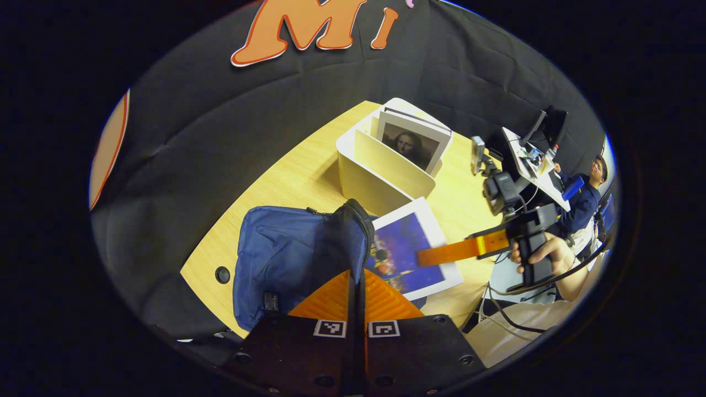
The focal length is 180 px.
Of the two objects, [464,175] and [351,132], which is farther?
[464,175]

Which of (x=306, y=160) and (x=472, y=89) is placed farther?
(x=472, y=89)

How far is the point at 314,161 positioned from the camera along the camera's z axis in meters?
0.56

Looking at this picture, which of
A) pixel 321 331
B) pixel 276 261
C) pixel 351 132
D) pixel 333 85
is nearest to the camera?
pixel 321 331

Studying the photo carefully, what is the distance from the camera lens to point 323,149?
0.59m

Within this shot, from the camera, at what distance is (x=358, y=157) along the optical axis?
462mm

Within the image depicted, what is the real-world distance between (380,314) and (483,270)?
48.6 centimetres

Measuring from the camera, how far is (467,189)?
51.7cm

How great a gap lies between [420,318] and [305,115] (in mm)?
613

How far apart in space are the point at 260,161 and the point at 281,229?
0.900ft

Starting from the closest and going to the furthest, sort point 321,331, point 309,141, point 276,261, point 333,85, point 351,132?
point 321,331, point 276,261, point 351,132, point 333,85, point 309,141

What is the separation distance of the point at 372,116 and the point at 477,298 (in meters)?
0.64

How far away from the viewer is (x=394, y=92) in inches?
36.86

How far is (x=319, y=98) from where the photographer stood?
0.49 m

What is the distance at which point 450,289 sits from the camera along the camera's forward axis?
34.7 centimetres

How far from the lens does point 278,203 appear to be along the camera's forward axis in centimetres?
47.1

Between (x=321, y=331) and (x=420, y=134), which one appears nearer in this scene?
(x=321, y=331)

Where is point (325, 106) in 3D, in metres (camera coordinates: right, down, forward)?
(-0.100, -0.395, 0.562)

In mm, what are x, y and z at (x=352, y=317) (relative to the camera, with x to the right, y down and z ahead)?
(0, 73, 76)

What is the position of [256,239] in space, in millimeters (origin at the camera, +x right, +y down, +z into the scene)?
(-188, 86, 301)

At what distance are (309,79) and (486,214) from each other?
0.72m

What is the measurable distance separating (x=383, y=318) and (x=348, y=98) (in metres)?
0.83

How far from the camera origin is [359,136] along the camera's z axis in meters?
0.40
